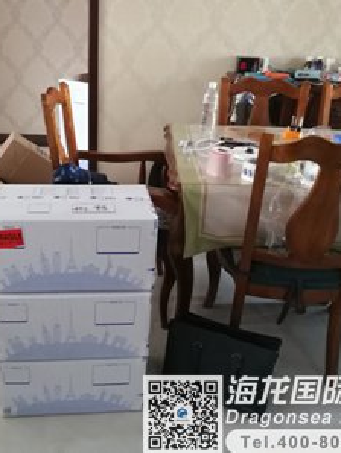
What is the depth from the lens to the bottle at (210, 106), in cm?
216.5
